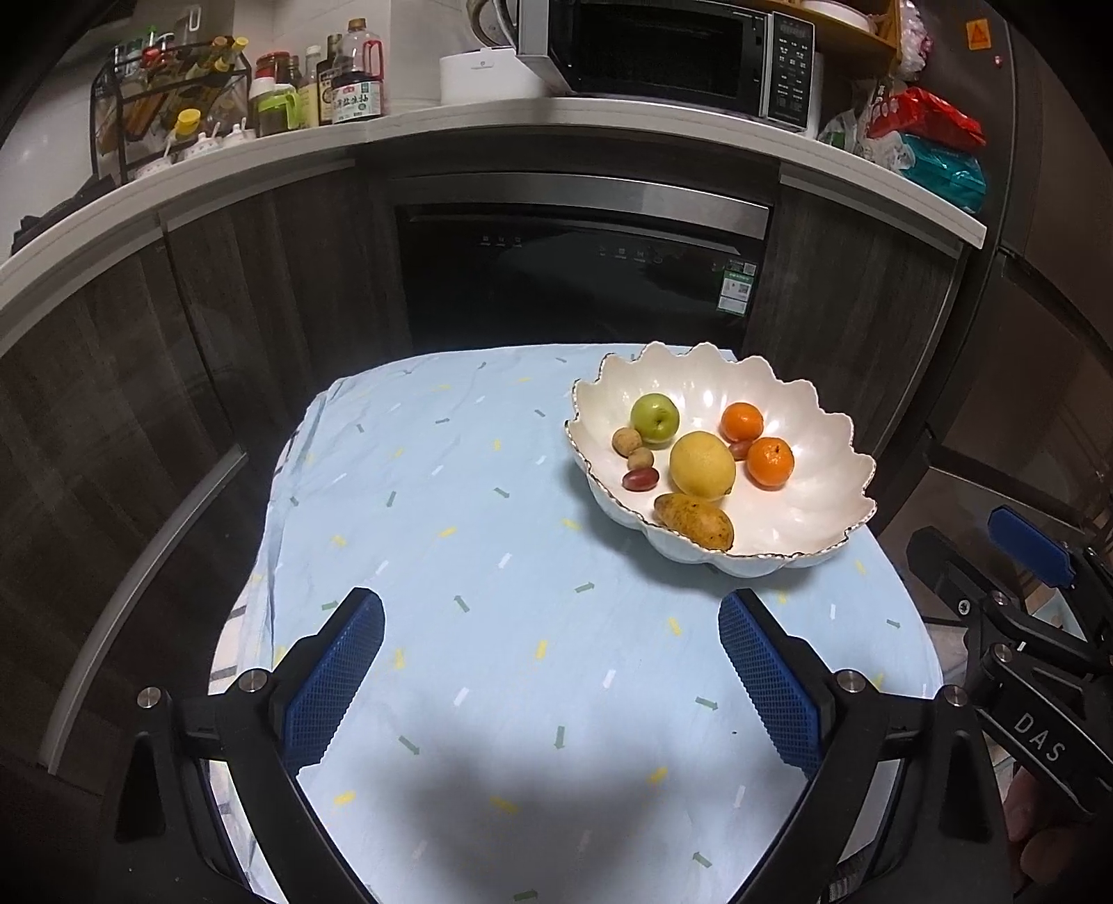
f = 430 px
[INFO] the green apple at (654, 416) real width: 4.7 cm
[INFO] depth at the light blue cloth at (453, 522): 34.4 cm
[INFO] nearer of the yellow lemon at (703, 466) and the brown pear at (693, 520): the brown pear
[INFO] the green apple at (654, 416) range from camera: 38.4 cm
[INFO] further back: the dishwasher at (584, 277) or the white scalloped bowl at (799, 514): the dishwasher
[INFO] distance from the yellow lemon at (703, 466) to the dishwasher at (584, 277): 41.1 cm
